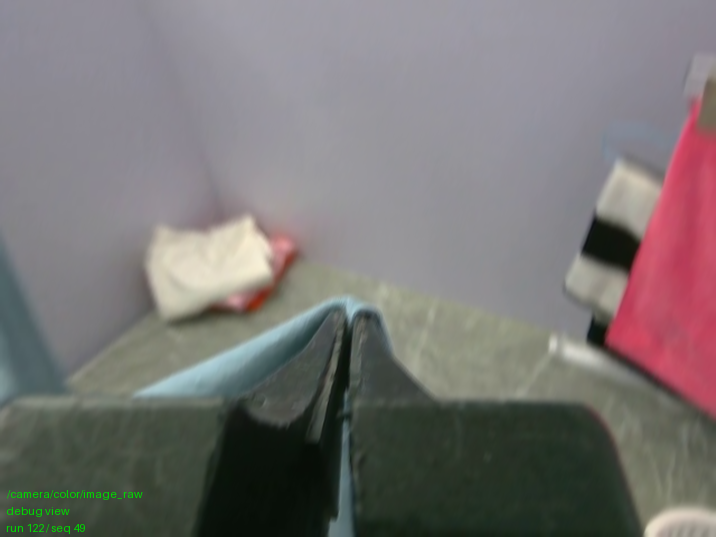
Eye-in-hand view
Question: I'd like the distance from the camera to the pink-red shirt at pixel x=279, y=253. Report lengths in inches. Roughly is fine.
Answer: 38 inches from the camera.

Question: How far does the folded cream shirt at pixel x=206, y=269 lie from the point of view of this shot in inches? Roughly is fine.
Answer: Close to 35 inches.

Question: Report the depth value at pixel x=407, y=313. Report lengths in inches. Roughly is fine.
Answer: About 33 inches from the camera.

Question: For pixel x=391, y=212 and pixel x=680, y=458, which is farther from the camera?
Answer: Pixel x=391, y=212 is the farther one.

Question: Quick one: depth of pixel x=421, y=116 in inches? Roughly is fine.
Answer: 27 inches, roughly.

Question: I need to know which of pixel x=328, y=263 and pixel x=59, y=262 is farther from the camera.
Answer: The more distant is pixel x=328, y=263.

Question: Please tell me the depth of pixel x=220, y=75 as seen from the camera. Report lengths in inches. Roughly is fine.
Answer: That's 33 inches.

